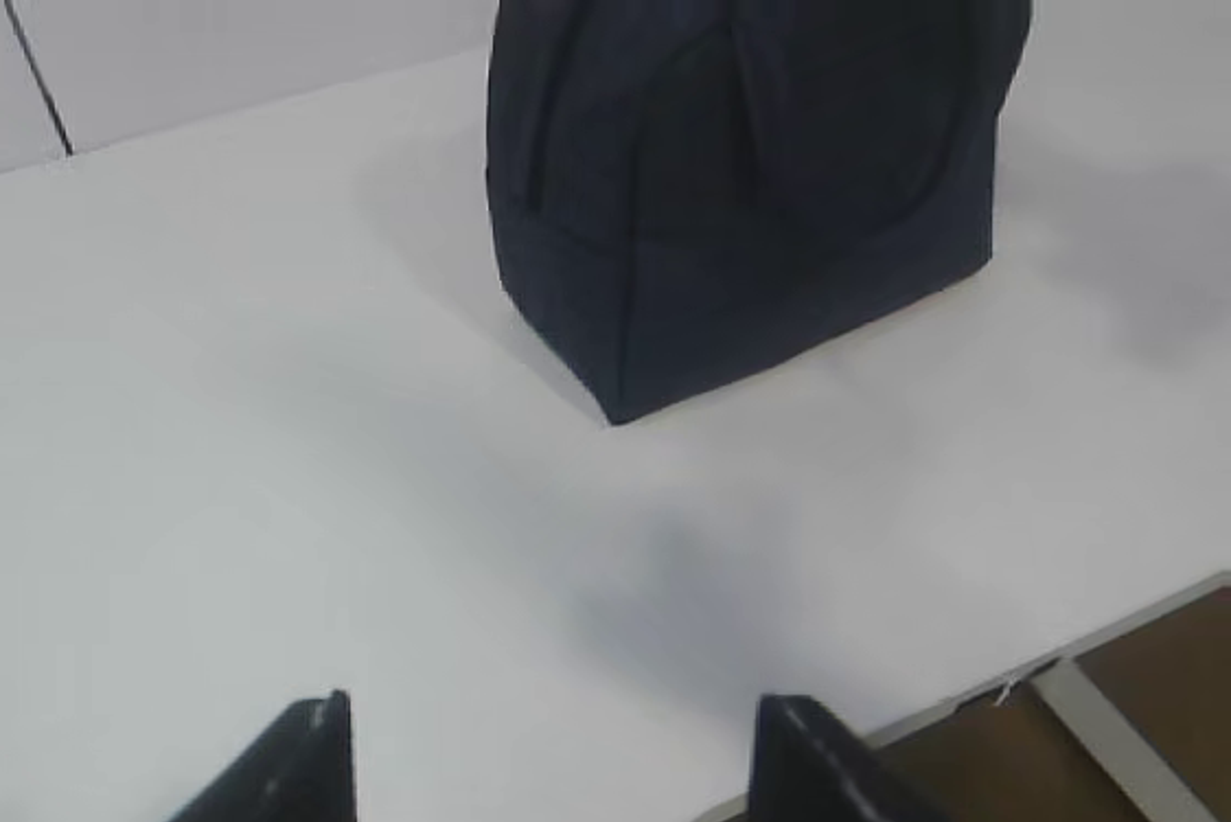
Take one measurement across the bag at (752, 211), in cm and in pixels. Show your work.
Physical size ≈ 24.5 cm
Endpoints: (491, 211), (991, 211)
Apparent size = 991 − 491 = 500 px
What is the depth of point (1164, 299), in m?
0.568
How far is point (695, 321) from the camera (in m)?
0.482
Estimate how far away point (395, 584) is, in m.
0.452
